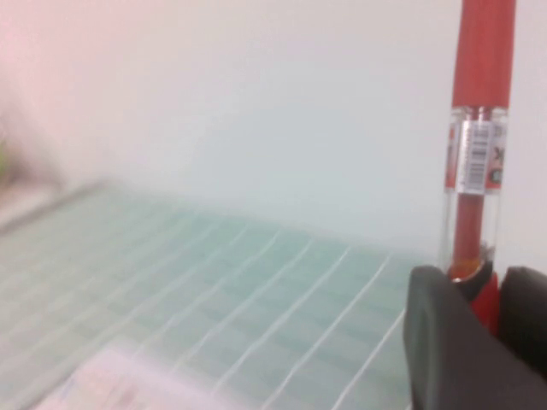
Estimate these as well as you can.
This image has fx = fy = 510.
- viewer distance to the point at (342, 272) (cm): 60.0
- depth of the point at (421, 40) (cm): 46.6
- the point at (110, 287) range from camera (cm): 64.2
